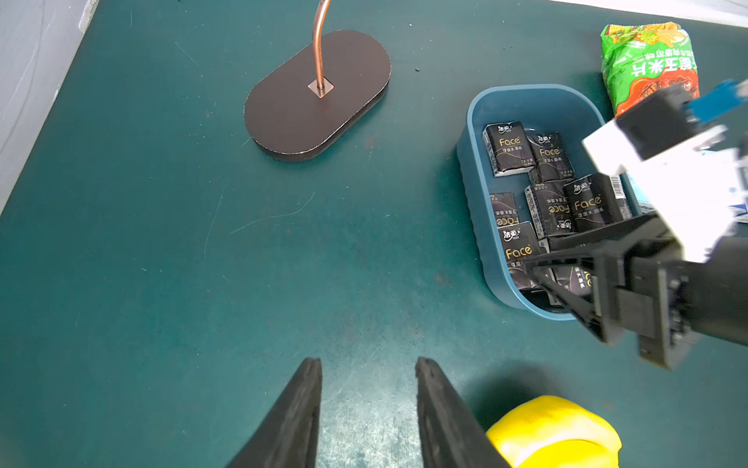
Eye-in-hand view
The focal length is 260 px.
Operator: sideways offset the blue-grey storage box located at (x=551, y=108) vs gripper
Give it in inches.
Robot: right: 8.5 in
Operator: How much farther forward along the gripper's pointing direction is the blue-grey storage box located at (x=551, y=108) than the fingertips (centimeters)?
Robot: roughly 27.3 cm
